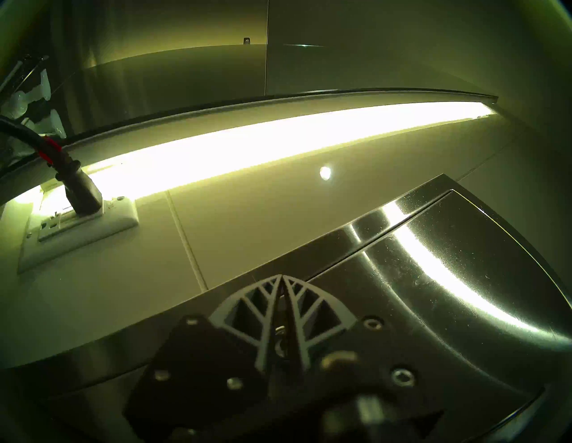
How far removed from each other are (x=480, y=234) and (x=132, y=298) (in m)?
0.304

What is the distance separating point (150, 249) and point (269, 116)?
0.194 m

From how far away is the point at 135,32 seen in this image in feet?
1.858

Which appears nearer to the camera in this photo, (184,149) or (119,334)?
(119,334)

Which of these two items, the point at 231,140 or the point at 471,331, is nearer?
the point at 471,331

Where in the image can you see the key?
(280, 330)

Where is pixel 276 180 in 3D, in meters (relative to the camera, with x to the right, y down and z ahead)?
(-0.006, -0.041, 0.228)

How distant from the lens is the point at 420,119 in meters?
0.402

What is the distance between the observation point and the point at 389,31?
3.504ft

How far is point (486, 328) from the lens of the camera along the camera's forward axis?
0.402 ft

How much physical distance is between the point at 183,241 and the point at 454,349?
0.204 m

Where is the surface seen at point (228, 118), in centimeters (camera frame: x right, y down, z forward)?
(-5.8, -10.9, 22.8)

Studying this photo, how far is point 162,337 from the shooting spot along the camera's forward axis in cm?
11.2

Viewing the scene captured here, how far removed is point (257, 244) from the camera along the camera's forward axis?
168mm

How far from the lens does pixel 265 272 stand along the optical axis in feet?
0.486

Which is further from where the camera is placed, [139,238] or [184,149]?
[184,149]

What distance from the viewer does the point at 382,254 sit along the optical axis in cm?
16.5

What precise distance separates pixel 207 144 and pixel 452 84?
2.437 feet
